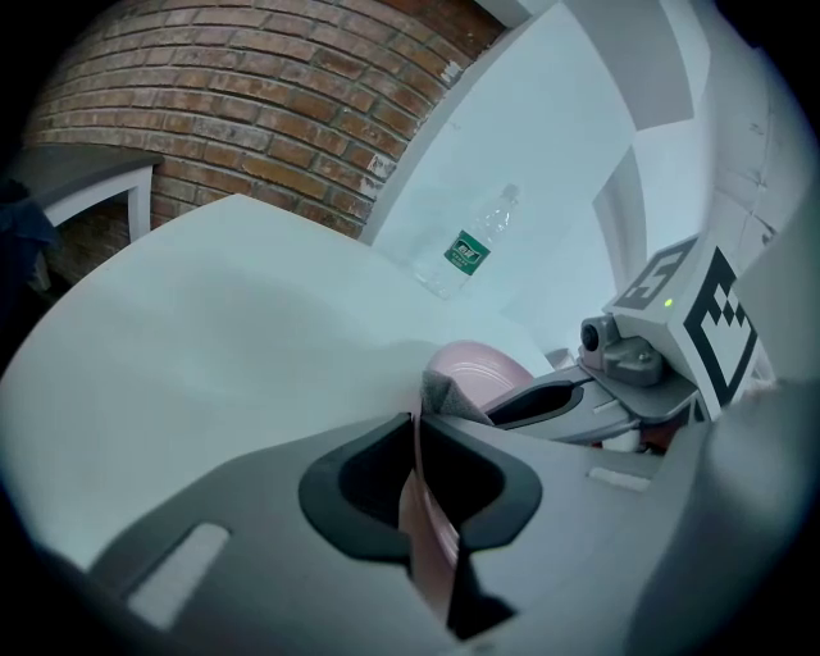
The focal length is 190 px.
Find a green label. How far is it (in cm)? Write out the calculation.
Pixel: (465, 254)
Endpoints: (452, 242), (480, 264)
Apparent size = √((480 - 452)² + (264 - 242)²) = 36 px
Real size ≈ 5.8 cm
Depth = focal length × real size / apparent size = 190 × 5.8 / 36 = 30.6 cm
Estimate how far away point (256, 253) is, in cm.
16.8
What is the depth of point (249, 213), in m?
0.207
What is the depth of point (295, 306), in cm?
15.4
